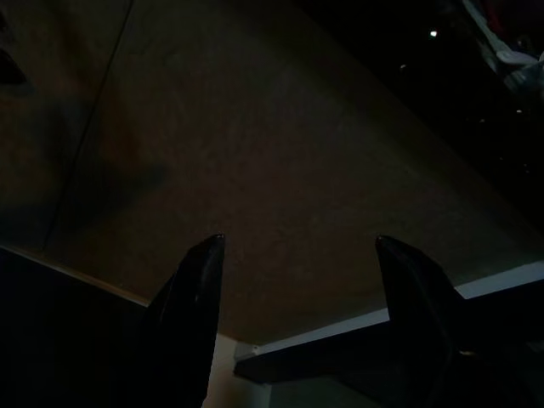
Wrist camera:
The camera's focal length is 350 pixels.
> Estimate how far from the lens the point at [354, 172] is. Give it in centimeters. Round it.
39cm.
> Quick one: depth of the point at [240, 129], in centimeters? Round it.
38cm.
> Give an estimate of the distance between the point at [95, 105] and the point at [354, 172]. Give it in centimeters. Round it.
31cm.
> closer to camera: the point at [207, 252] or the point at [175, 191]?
The point at [207, 252].
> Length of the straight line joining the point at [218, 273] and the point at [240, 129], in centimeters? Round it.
29cm.
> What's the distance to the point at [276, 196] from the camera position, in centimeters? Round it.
45cm.
